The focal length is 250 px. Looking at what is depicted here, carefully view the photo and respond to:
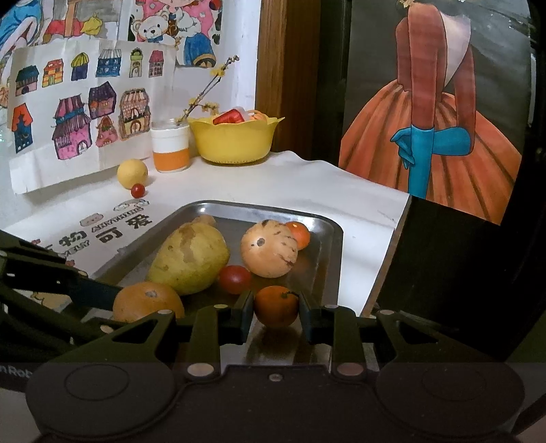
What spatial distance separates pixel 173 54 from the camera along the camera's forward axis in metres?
0.428

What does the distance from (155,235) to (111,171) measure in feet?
0.938

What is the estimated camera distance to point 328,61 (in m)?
0.660

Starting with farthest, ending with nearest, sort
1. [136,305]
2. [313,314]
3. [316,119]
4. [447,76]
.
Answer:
[316,119], [447,76], [136,305], [313,314]

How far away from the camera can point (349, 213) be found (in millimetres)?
355

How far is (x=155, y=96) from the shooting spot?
444 millimetres

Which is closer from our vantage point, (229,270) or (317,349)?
(317,349)

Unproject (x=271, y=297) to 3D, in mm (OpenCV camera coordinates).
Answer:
(-2, 34, 135)

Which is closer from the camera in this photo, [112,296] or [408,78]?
[112,296]

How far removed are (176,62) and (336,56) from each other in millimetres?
488

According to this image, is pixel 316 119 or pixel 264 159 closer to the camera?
pixel 264 159

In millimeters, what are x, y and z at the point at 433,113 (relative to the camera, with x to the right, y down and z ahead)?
(461, -354, 577)

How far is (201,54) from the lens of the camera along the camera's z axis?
0.488m

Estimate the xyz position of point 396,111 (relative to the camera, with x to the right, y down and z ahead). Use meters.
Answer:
(0.360, -0.370, 0.634)

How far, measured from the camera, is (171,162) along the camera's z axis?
1.568 feet

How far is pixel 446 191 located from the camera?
65.3 cm

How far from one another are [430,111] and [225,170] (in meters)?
0.603

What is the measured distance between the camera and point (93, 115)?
33.6 centimetres

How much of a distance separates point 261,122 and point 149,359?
489 mm

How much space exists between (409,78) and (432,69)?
0.272 feet

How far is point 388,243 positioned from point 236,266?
0.599 ft

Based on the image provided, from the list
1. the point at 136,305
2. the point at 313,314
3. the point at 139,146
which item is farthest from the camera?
the point at 139,146

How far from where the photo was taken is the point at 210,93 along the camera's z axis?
0.570 meters
